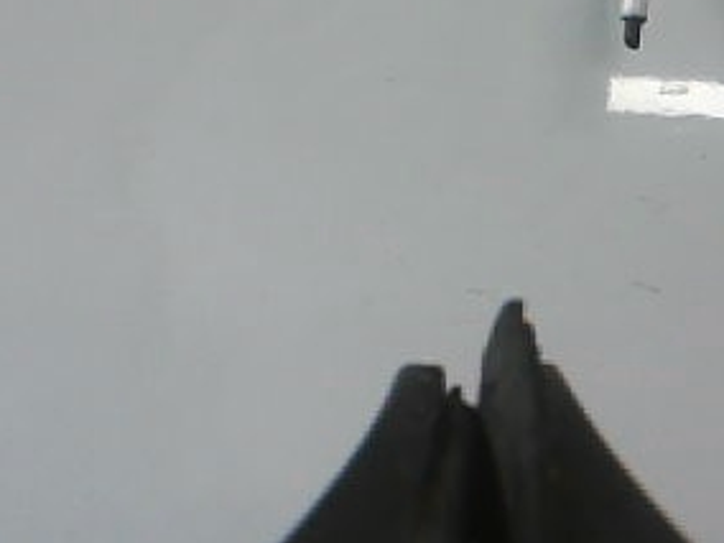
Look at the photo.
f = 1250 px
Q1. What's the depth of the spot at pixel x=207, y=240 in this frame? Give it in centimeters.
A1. The spot at pixel x=207, y=240 sits about 35.6cm away.

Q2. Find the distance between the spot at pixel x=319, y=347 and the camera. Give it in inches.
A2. It's 13.9in away.

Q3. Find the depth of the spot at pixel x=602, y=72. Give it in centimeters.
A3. Depth: 33.8cm.

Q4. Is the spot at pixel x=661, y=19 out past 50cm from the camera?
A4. No

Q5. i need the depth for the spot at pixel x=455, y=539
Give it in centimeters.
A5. 10.0cm from the camera.

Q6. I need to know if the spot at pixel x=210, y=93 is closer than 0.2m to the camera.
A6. No

